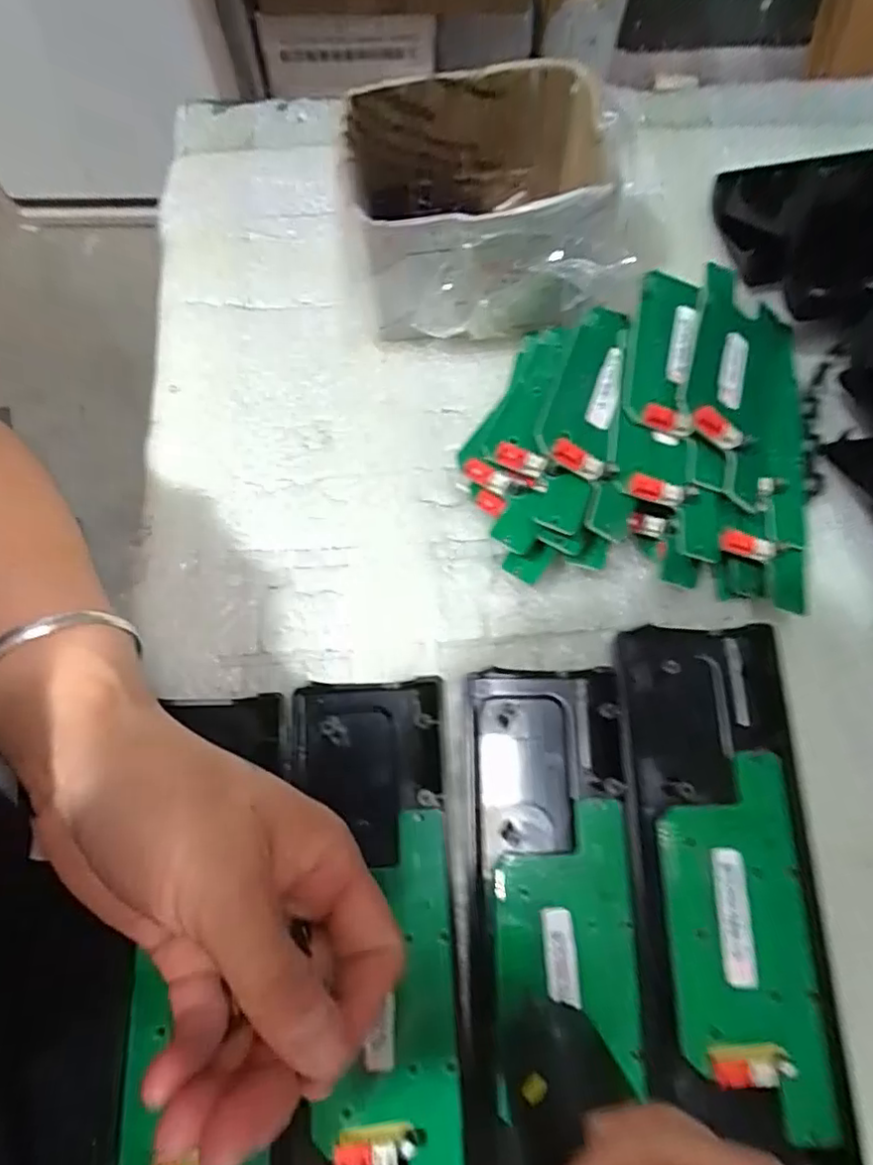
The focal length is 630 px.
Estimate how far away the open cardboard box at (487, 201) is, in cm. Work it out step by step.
Edges: (348, 201), (621, 199)
Physical size ≈ 14.1 cm
Apparent size = √((621 − 348)² + (201 − 199)²) = 273 px
Distance = focal length × physical size / apparent size = 630 × 14.1 / 273 = 32.5 cm
